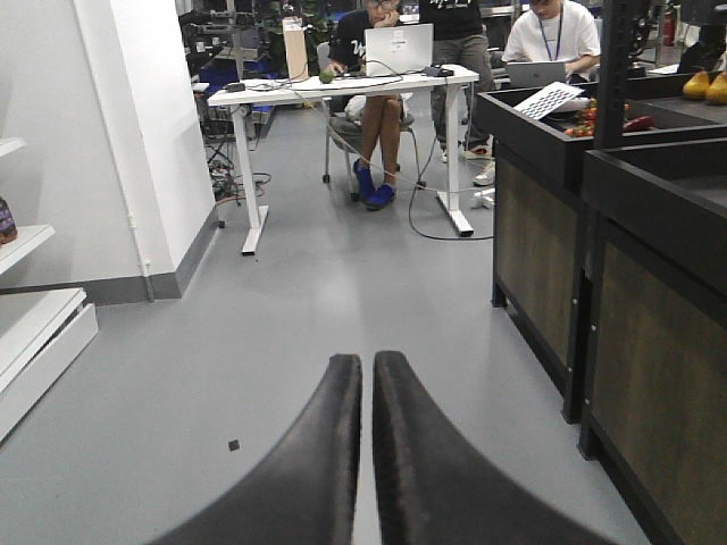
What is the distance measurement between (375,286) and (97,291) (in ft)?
3.795

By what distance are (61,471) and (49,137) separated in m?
1.234

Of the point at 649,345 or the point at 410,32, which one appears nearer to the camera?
the point at 649,345

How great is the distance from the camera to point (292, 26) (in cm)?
286.6

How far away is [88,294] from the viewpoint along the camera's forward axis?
2.365 metres

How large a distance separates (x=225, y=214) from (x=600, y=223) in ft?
8.467

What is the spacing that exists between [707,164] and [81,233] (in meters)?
2.134

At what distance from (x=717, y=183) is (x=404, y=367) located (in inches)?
45.48

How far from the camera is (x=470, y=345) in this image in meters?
1.881

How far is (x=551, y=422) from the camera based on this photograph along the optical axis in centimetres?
151.4

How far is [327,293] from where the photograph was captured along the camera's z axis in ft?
7.584

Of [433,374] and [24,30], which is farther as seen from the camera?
[24,30]

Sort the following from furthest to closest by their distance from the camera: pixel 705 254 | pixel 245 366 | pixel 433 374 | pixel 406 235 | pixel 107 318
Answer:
pixel 406 235
pixel 107 318
pixel 245 366
pixel 433 374
pixel 705 254

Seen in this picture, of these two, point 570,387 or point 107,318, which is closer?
point 570,387

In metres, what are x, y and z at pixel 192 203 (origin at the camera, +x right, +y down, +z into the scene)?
(-0.822, -0.249, 2.744)

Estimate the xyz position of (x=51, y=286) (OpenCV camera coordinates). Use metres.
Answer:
(-1.278, 0.131, 2.344)

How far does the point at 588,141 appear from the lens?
121.0 centimetres

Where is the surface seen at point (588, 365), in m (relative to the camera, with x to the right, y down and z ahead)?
(0.529, 0.257, 1.319)

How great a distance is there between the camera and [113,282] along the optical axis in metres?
2.347

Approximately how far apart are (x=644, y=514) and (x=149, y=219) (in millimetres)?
1923

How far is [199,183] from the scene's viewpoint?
2905 millimetres

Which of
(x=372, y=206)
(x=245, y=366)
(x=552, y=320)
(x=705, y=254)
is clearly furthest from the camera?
(x=372, y=206)

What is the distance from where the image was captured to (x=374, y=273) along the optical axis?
2.460 m
